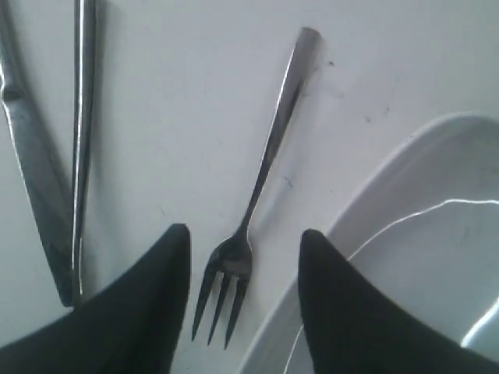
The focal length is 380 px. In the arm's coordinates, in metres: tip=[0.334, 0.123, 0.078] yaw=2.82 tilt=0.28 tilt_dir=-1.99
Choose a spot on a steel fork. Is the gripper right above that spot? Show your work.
Steel fork: at (261, 188)
Going straight down, the gripper lands at: (241, 226)
Error right in the picture ~ 0.010 m
Error up in the picture ~ 0.019 m
Picture right, in the arm's axes = (cos(yaw), sin(yaw)) = (cos(2.82), sin(2.82)) = (-0.949, 0.316)
Picture up, in the arm's axes = (-sin(yaw), cos(yaw)) = (-0.316, -0.949)
Move = error right * picture right + error up * picture up = 0.010 * (-0.949, 0.316) + 0.019 * (-0.316, -0.949) = (-0.015, -0.015) m
New position = tip + move = (0.334, 0.123) + (-0.015, -0.015) = (0.319, 0.108) m
Length of the move = sqrt((-0.015)**2 + (-0.015)**2) = 0.021 m
Lined up (within 0.02 m)? 0.021 >= 0.02, so no
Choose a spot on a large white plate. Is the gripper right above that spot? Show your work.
Large white plate: at (421, 258)
Going straight down, the gripper lands at: (241, 226)
Error right in the picture ~ 0.094 m
Error up in the picture ~ -0.016 m
Picture right, in the arm's axes = (cos(yaw), sin(yaw)) = (cos(2.82), sin(2.82)) = (-0.949, 0.316)
Picture up, in the arm's axes = (-sin(yaw), cos(yaw)) = (-0.316, -0.949)
Move = error right * picture right + error up * picture up = 0.094 * (-0.949, 0.316) + (-0.016) * (-0.316, -0.949) = (-0.084, 0.045) m
New position = tip + move = (0.334, 0.123) + (-0.084, 0.045) = (0.250, 0.168) m
Length of the move = sqrt((-0.084)**2 + 0.045**2) = 0.095 m
Lined up (within 0.02 m)? 0.095 >= 0.02, so no
